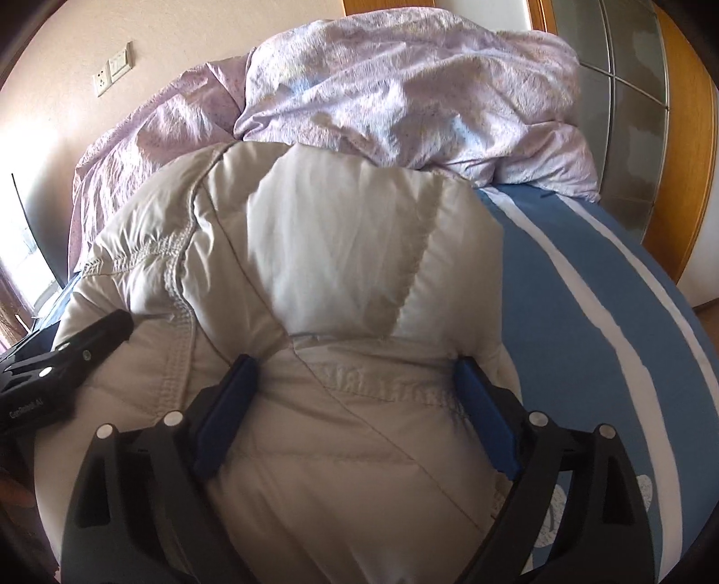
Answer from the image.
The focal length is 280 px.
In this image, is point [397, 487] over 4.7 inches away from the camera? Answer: No.
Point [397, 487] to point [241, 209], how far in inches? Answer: 5 inches.
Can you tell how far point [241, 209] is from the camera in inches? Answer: 4 inches.
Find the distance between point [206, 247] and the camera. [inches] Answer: 4 inches.
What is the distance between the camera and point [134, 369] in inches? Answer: 3 inches.
